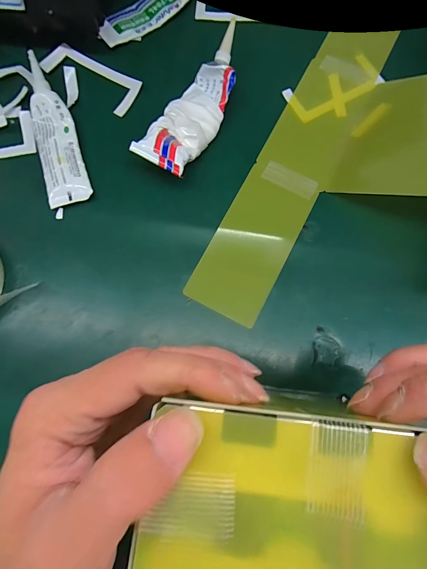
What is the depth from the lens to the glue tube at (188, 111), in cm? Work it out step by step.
Opposite edges: (235, 20), (129, 151)
Actual size across the view ≈ 15.5 cm
Size in the image = √((235 - 129)² + (151 - 20)²) = 169 px
Focal length ≈ 320 px
Distance from the camera = focal length × actual size / size in the image = 320 × 15.5 / 169 = 29.3 cm
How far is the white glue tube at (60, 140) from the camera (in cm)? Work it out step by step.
Opposite edges: (30, 50), (72, 204)
Actual size across the view ≈ 14.9 cm
Size in the image = √((72 - 30)² + (204 - 50)²) = 160 px
Distance from the camera = focal length × actual size / size in the image = 320 × 14.9 / 160 = 29.8 cm
